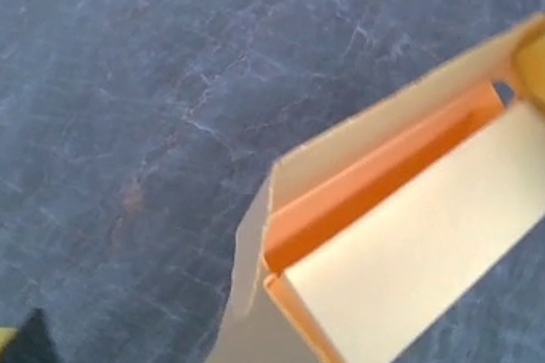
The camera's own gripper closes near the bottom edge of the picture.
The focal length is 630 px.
Which way should I jog the tool to line it up with the cardboard seen at column 373, row 225, left or right?
Answer:
Right, that's it.
If we only count the gripper's forward direction, how far is the cardboard seen at column 373, row 225 from the fingertips?
Answer:
The cardboard seen at column 373, row 225 is 9.0cm ahead.
